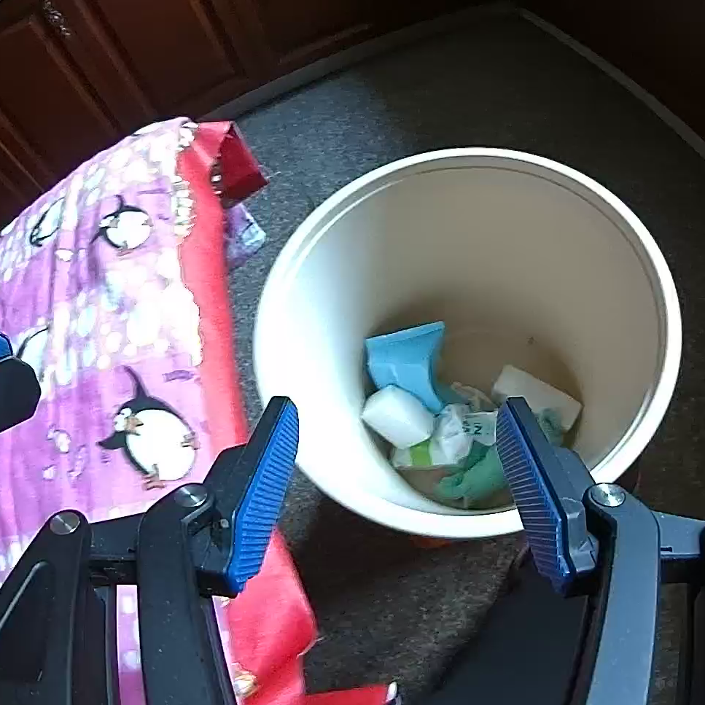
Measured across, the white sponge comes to 7 cm.
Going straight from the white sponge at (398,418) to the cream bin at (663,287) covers 27 cm.
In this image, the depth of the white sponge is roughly 42 cm.
